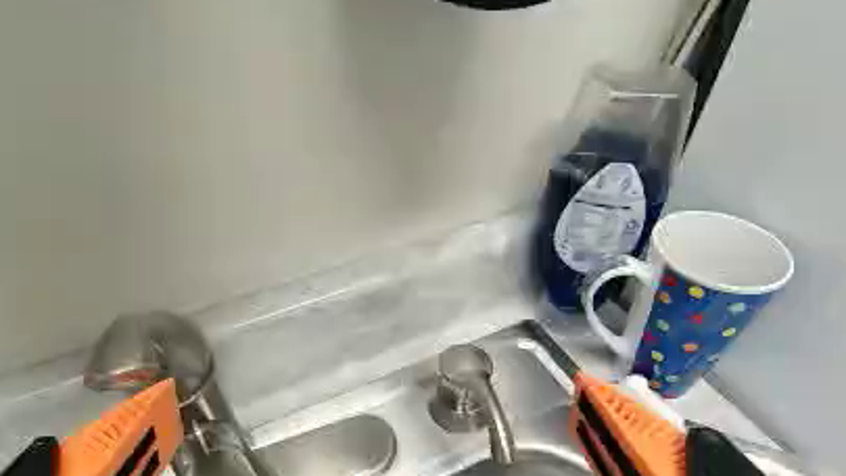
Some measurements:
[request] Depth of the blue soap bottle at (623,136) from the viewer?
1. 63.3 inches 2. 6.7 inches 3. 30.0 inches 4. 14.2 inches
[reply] 4
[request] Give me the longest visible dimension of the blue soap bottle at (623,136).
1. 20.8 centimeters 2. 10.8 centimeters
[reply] 1
